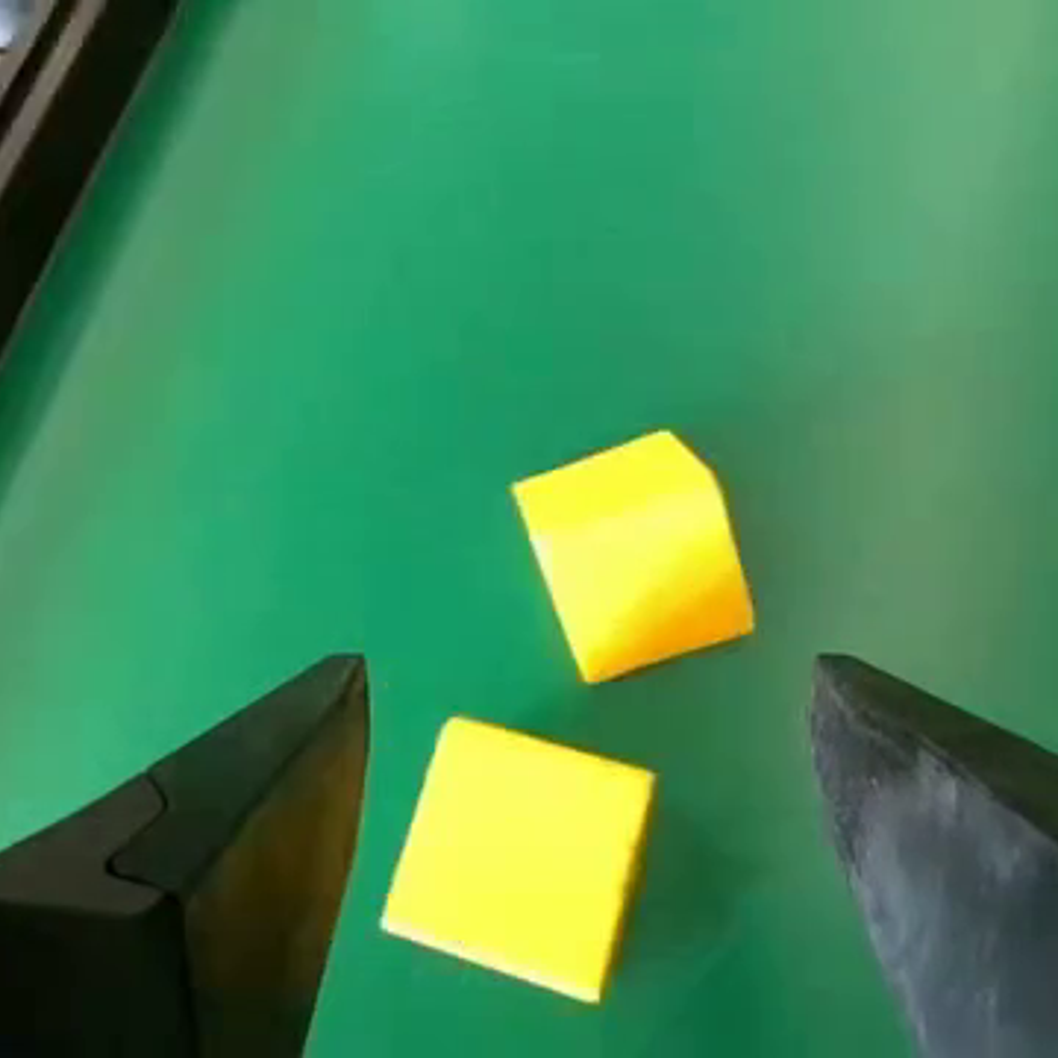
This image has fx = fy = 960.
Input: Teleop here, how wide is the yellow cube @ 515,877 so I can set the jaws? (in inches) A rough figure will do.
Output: 1 inch
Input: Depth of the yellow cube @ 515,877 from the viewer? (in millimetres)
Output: 119 millimetres
